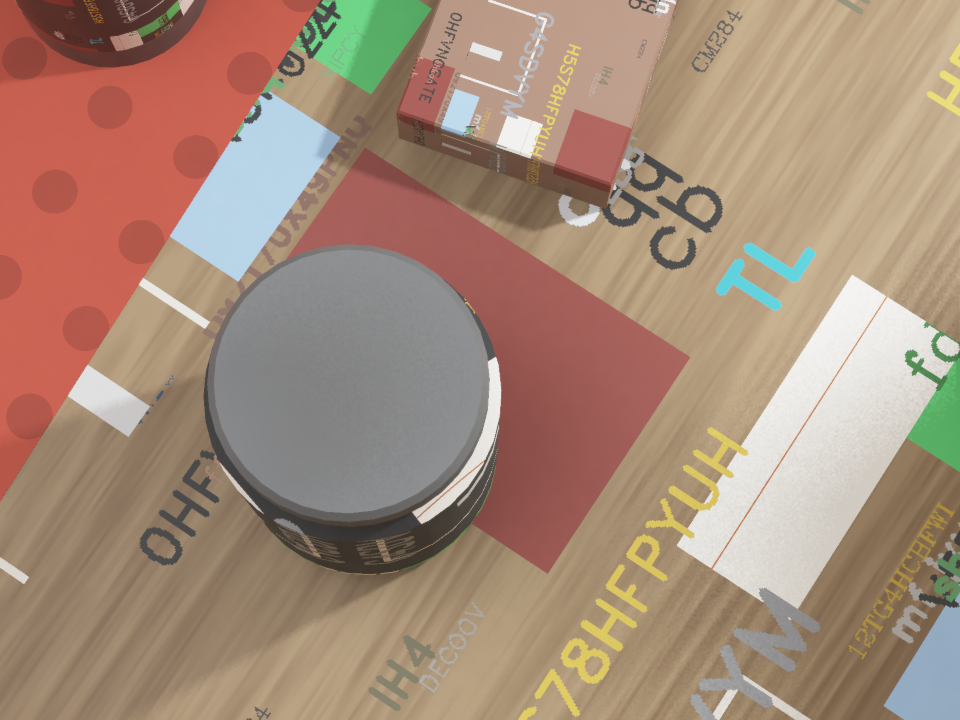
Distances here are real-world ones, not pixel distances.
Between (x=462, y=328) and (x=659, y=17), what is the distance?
0.533 feet

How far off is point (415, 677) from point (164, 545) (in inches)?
3.54

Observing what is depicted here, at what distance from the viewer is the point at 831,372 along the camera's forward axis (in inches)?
26.59

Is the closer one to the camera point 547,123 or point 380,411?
point 380,411

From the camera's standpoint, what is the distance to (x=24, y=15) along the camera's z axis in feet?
2.249

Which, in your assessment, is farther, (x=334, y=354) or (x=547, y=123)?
(x=547, y=123)

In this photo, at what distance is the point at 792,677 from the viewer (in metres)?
0.656

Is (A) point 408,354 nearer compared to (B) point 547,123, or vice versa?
(A) point 408,354

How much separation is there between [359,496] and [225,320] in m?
0.060

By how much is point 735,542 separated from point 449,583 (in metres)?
0.092

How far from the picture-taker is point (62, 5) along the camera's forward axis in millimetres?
641

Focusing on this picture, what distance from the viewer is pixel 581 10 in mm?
670

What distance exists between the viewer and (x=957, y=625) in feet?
2.163

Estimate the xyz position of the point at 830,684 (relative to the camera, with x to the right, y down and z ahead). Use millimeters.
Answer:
(110, 102, 656)

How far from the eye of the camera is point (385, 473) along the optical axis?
0.550m

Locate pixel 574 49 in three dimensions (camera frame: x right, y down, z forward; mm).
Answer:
(30, -99, 667)

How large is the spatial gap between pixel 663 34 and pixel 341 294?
0.168 metres

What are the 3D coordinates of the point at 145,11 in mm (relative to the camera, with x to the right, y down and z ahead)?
(-105, -109, 658)

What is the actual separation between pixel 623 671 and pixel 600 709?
0.55 inches

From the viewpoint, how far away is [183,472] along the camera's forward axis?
668 millimetres

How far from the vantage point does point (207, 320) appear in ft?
2.225
